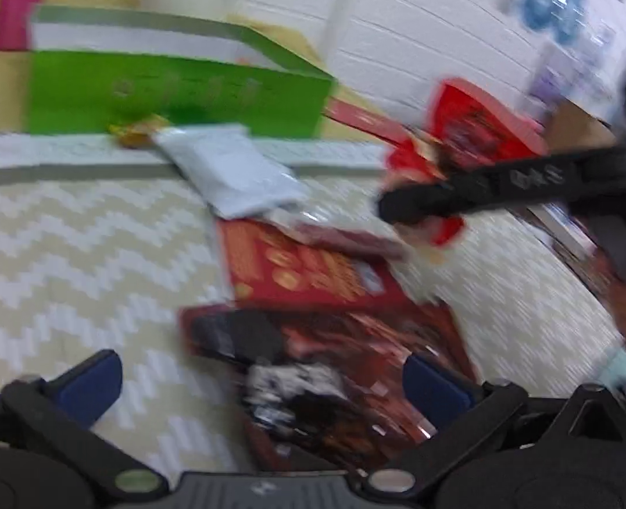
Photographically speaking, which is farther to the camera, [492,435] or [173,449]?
[173,449]

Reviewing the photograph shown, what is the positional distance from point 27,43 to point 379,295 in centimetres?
48.4

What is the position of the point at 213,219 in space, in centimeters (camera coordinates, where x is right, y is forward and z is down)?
(-6.1, 26.4, -2.2)

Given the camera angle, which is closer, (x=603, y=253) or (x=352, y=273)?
(x=603, y=253)

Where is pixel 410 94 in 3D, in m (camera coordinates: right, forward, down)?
(0.235, 0.957, -0.373)

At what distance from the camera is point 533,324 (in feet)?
1.035

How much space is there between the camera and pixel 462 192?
0.181 meters

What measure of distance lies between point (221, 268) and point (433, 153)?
132 millimetres

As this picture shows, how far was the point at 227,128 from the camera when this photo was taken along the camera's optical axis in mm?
313

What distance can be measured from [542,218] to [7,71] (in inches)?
35.97

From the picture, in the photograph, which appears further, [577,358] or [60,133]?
[577,358]

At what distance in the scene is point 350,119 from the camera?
0.531 m

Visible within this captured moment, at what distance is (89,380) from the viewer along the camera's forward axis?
0.108 metres

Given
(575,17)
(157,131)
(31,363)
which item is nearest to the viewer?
(31,363)

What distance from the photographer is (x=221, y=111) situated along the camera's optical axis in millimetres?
343

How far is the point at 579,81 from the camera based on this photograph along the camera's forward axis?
1.381 metres

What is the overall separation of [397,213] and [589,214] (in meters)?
0.099

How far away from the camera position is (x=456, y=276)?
322 millimetres

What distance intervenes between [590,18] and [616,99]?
0.813 m

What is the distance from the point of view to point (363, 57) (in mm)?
814

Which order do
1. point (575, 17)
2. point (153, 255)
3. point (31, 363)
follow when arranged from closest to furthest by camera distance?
1. point (31, 363)
2. point (153, 255)
3. point (575, 17)

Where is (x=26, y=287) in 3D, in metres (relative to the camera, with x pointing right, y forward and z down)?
(-0.132, 0.169, 0.016)

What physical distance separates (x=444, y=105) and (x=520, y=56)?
1.153 meters
